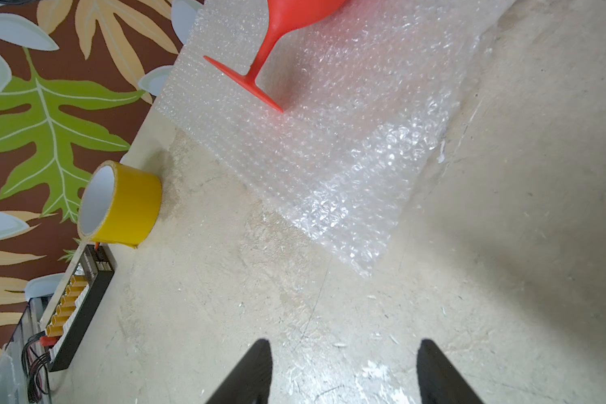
relative position of the bubble wrap sheet near (363, 76) wrt fingertips in gripper coords 0.7 inches right, 2.8 inches up and 7.4 inches forward from the fingertips.
What left-right shift would put the TCP in line with the yellow tape roll near (123, 192)? My estimate is 9.7 inches left.
Approach-axis distance from fingertips to the yellow tape roll near (123, 192), please. Estimated 8.4 inches.
